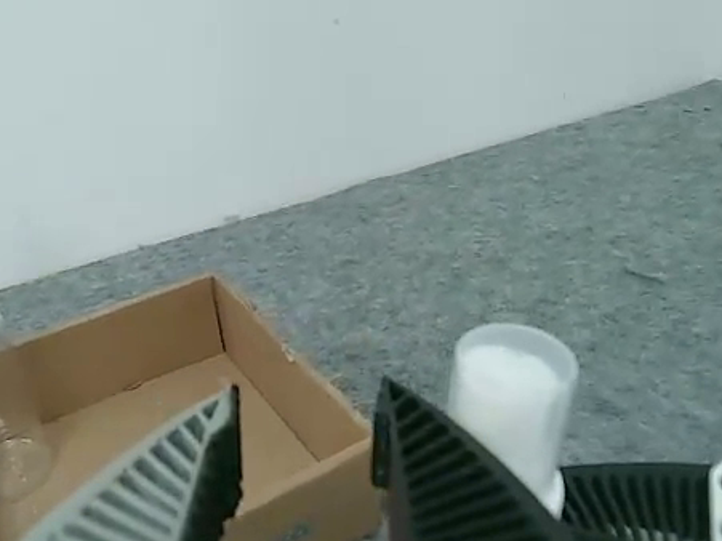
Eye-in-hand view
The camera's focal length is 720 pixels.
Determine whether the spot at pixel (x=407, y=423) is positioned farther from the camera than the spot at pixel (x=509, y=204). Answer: No.
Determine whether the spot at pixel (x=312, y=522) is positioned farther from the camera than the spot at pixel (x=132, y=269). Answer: No.
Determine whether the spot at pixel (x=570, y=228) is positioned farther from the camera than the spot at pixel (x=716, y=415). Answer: Yes.
